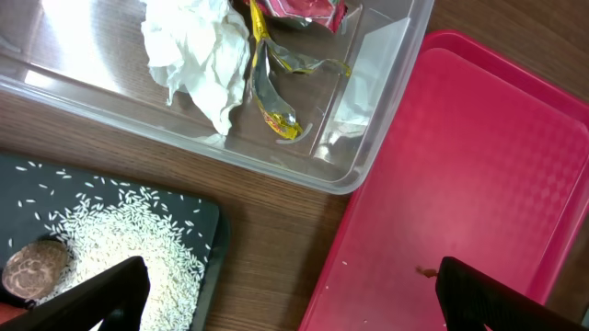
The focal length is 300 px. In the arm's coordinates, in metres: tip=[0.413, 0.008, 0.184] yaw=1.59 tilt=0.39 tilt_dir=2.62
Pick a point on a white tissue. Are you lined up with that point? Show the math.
White tissue: at (195, 31)
Going straight down, the gripper lands at: (251, 176)
Offset right in the image ≈ -0.044 m
Offset up in the image ≈ 0.119 m
Image right, in the arm's axes = (cos(yaw), sin(yaw)) = (cos(1.59), sin(1.59)) = (-0.019, 1.000)
Image up, in the arm's axes = (-sin(yaw), cos(yaw)) = (-1.000, -0.019)
Move = offset right * image right + offset up * image up = -0.044 * (-0.019, 1.000) + 0.119 * (-1.000, -0.019) = (-0.118, -0.046) m
New position = tip + move = (0.413, 0.008) + (-0.118, -0.046) = (0.295, -0.038) m
Distance to move = sqrt((-0.118)^2 + (-0.046)^2) = 0.127 m
Lined up (within 0.02 m)? 0.127 >= 0.02, so no
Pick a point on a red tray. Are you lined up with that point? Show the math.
Red tray: at (473, 192)
Going straight down, the gripper lands at: (251, 176)
Offset right in the image ≈ 0.252 m
Offset up in the image ≈ -0.024 m
Image right, in the arm's axes = (cos(yaw), sin(yaw)) = (cos(1.59), sin(1.59)) = (-0.019, 1.000)
Image up, in the arm's axes = (-sin(yaw), cos(yaw)) = (-1.000, -0.019)
Move = offset right * image right + offset up * image up = 0.252 * (-0.019, 1.000) + (-0.024) * (-1.000, -0.019) = (0.019, 0.252) m
New position = tip + move = (0.413, 0.008) + (0.019, 0.252) = (0.432, 0.260) m
Distance to move = sqrt(0.019^2 + 0.252^2) = 0.253 m
Lined up (within 0.02 m)? 0.253 >= 0.02, so no
